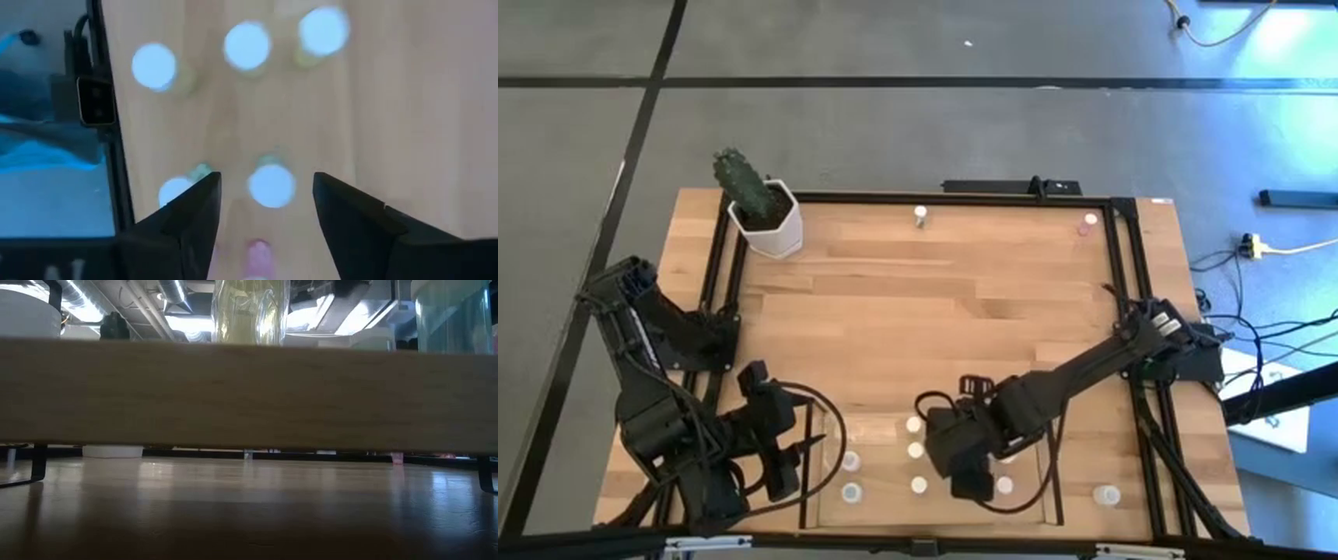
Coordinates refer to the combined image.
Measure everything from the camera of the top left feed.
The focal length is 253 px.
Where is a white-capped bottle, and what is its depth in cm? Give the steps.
Position in the image: (271, 187)
Edge pixels: (255, 168), (289, 202)
Span in pixels = sqrt((289 - 255)**2 + (202 - 168)**2) = 48 px
Real span ~ 2.8 cm
Distance from the camera = focal length * real span / span in pixels = 253 * 2.8 / 48 = 14.8 cm
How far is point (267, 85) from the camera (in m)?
0.20
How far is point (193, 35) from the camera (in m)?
0.20
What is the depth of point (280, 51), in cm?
20.0
